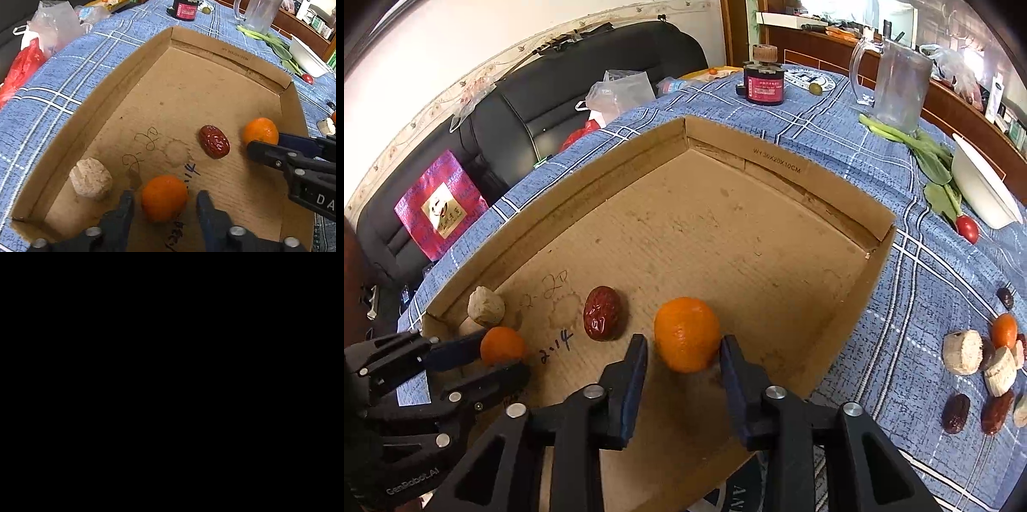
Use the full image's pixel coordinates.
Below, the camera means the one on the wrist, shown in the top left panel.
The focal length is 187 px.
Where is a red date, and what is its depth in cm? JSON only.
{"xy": [214, 141], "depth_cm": 15.3}
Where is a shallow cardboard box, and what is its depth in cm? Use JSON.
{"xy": [118, 84], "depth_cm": 17.0}
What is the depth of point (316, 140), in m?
0.13
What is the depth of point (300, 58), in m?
0.33
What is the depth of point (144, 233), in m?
0.12
